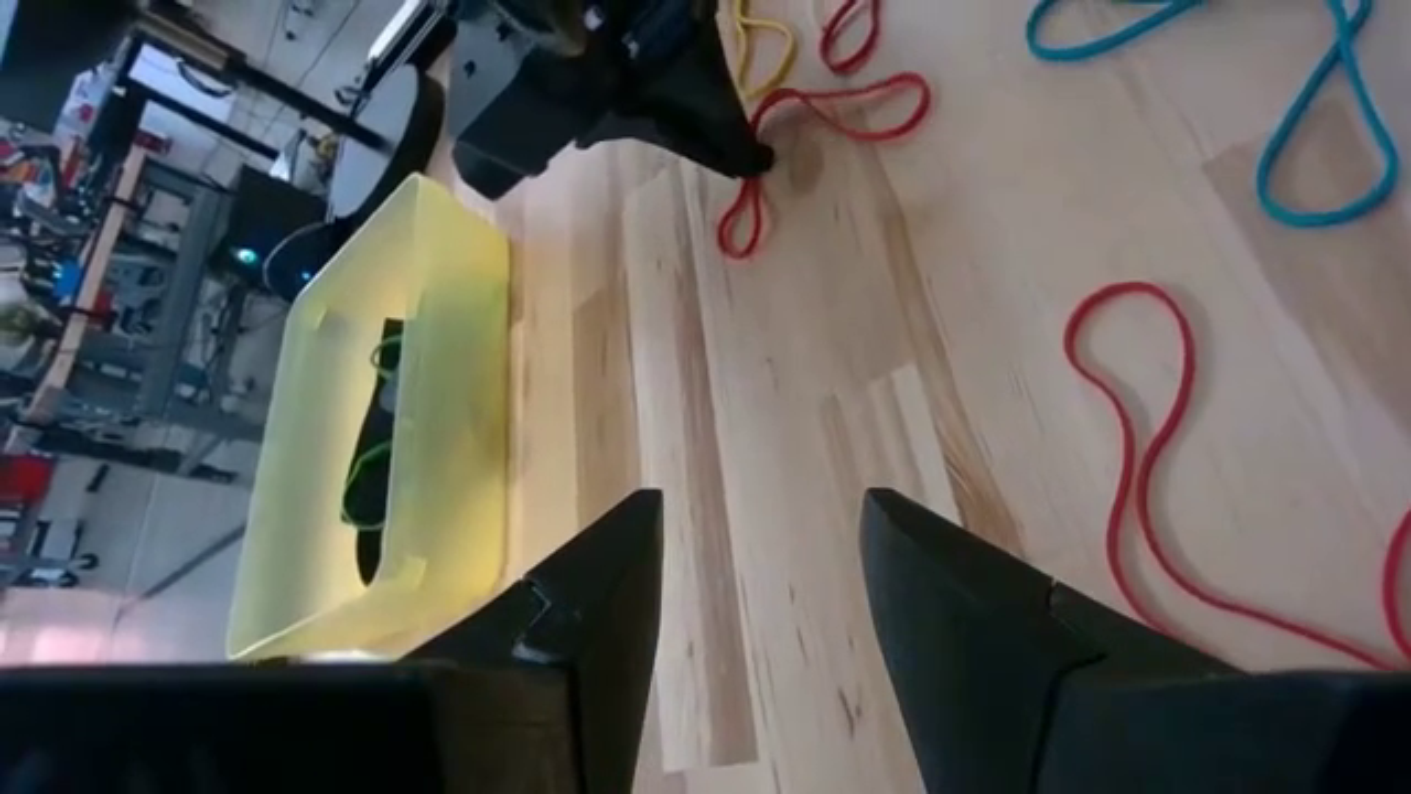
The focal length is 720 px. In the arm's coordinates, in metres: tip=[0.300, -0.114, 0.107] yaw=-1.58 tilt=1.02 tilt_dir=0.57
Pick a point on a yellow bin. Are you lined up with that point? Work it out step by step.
Yellow bin: at (419, 272)
Where the gripper would land if lowered vertically: (1050, 619)
Error right in the image ≈ -0.271 m
Error up in the image ≈ 0.203 m
Image right, in the arm's axes = (cos(yaw), sin(yaw)) = (cos(-1.58), sin(-1.58)) = (-0.009, -1.000)
Image up, in the arm's axes = (-sin(yaw), cos(yaw)) = (1.000, -0.009)
Move = error right × image right + error up × image up = -0.271 × (-0.009, -1.000) + 0.203 × (1.000, -0.009) = (0.205, 0.269) m
Goal = tip + move = (0.300, -0.114) + (0.205, 0.269) = (0.505, 0.155) m
Length of the move = √(0.205² + 0.269²) = 0.338 m
Lined up (within 0.02 m)? 0.338 ≥ 0.02, so no
